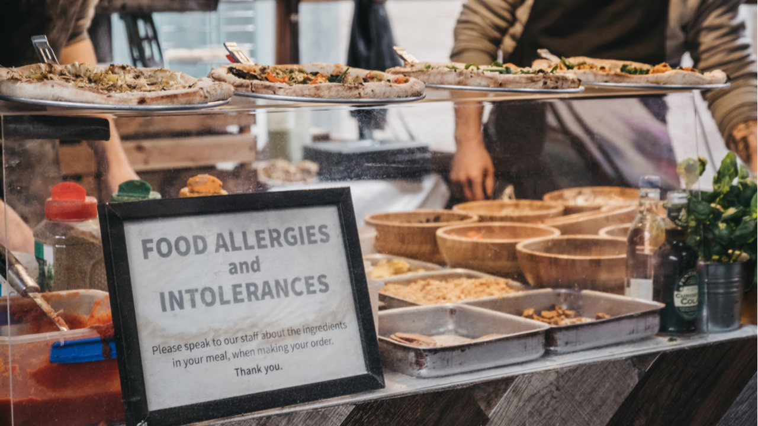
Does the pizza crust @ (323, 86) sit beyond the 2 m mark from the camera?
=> Nope
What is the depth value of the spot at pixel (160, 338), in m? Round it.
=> About 1.3 m
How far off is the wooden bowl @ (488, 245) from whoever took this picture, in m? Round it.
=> About 1.8 m
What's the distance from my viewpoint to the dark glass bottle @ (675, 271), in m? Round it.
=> About 1.6 m
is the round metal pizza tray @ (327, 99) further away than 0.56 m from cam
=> Yep
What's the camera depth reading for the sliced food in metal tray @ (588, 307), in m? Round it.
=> About 1.7 m
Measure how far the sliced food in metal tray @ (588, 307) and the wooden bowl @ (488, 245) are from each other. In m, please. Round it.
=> About 0.2 m
